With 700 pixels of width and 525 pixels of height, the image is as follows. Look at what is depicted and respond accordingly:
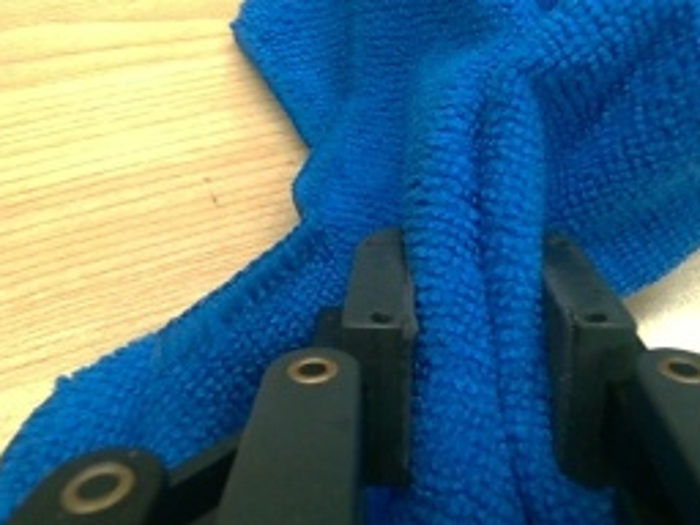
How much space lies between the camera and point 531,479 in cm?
7.7

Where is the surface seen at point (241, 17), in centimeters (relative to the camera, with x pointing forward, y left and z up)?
(14.1, 2.5, 5.8)

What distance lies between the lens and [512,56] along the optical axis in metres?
0.094

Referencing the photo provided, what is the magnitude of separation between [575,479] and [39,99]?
144mm

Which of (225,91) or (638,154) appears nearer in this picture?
(638,154)

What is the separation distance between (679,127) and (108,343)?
0.358ft

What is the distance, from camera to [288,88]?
5.16 inches

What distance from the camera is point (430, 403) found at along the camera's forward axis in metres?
0.080

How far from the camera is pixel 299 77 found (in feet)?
0.430

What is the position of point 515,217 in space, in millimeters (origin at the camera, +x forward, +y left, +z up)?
(89, -25, 7)

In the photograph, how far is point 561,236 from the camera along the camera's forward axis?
0.315 feet

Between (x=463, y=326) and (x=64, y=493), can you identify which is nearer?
(x=64, y=493)

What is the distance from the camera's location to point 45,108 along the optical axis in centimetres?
14.7

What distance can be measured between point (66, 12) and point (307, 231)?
0.358 ft

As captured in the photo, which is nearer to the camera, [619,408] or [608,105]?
[619,408]

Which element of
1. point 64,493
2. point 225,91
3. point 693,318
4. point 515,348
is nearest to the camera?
point 64,493

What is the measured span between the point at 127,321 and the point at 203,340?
3.4 centimetres

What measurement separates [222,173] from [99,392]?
5.9 cm

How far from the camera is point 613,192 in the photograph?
94mm

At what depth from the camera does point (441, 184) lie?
91 mm

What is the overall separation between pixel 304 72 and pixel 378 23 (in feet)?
0.071

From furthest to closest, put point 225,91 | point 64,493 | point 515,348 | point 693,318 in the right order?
point 225,91 → point 693,318 → point 515,348 → point 64,493

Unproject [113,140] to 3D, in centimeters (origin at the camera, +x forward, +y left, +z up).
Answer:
(14.2, 5.4, 2.8)
